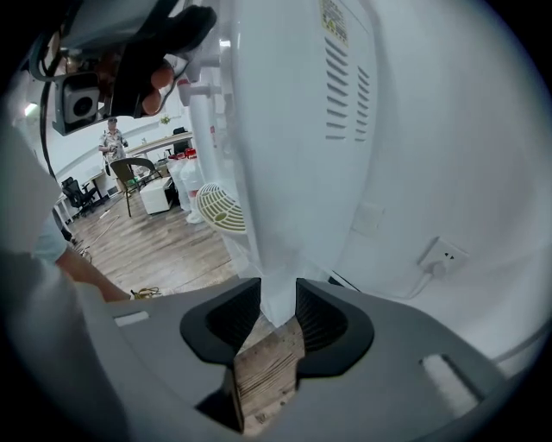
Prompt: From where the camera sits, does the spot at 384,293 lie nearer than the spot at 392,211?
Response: No

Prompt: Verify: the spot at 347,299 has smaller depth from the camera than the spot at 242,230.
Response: Yes

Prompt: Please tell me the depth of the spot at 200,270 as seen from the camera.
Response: Approx. 57.7 centimetres

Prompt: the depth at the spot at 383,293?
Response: Approx. 28.9 centimetres

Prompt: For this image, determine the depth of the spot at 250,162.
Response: Approx. 8.8 centimetres

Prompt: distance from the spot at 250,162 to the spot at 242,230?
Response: Approx. 9.0 centimetres

